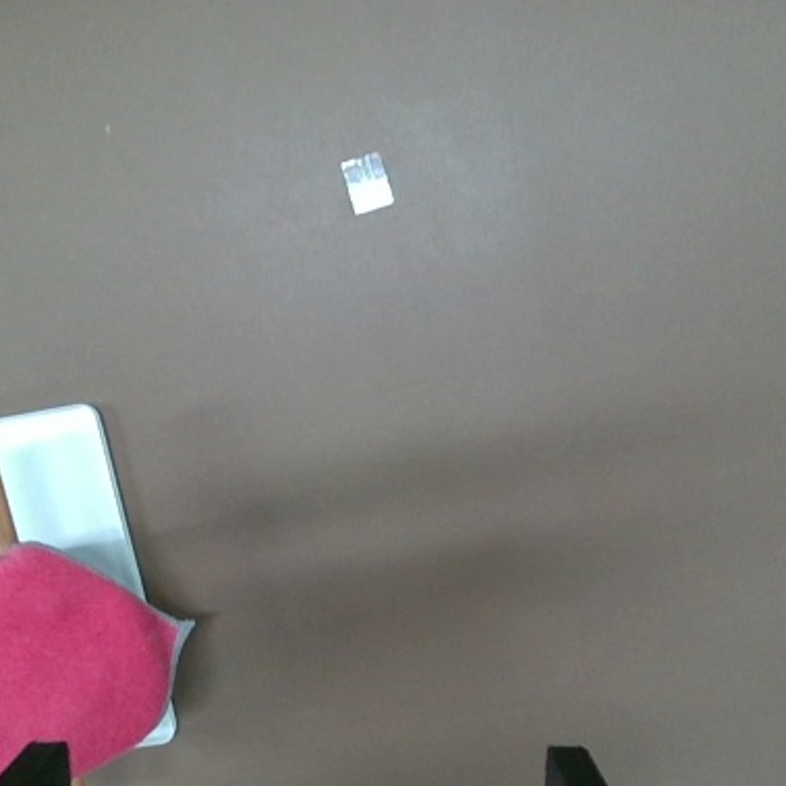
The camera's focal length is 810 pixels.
Considering only the image's vertical axis, to reach the cloth seen at (21, 646), which way does the white tray seen at (54, 459) need to move?
Answer:
Down
Is the cloth seen at (21, 646) to the right of the tool center point of the end effector?
Answer:
No
Looking at this image, would you say the gripper sits to the right of the white tray seen at (54, 459)?
Answer:
Yes
Would a 100 millimetres advance of the gripper push its fingertips past the spot where they're even with the cloth seen at (21, 646)?
Answer:
No
